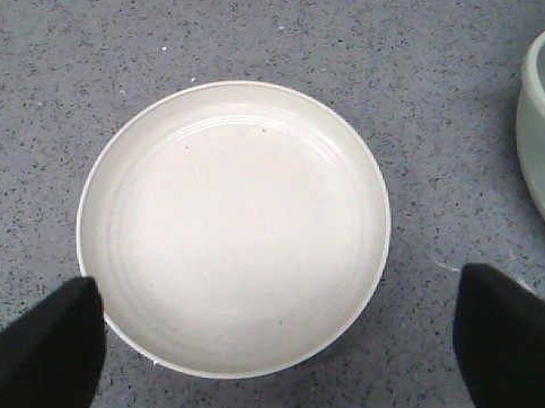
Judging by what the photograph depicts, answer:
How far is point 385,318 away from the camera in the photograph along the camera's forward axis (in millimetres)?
355

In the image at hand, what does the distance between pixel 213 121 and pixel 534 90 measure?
207mm

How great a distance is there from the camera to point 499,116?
16.13 inches

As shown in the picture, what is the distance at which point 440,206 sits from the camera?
1.259ft

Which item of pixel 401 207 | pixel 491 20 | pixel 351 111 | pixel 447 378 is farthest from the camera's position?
pixel 491 20

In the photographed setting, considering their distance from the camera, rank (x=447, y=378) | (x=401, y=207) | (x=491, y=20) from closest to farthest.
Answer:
(x=447, y=378) → (x=401, y=207) → (x=491, y=20)

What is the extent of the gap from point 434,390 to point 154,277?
7.15 inches

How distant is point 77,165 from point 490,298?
344 mm

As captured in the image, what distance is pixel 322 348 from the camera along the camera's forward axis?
32.1 cm

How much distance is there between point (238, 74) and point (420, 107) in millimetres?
139

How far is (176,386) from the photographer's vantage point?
13.41 inches

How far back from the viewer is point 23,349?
9.0cm

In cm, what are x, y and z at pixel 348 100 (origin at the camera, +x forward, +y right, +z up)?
(41.6, 5.6, 7.7)

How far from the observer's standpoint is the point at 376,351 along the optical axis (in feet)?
1.141

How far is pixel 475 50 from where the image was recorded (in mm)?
433

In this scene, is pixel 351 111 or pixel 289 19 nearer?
pixel 351 111

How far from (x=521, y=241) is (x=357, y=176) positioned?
0.382 feet

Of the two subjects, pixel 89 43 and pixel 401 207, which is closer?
pixel 401 207

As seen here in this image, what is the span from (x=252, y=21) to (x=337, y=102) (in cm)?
10.0

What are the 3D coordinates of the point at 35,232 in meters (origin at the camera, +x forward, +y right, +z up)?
(0.378, -0.157, -0.019)

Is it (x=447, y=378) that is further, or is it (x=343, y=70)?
(x=343, y=70)

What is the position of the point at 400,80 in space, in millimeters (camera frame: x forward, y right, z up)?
(423, 97, 94)

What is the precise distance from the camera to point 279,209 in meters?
0.374
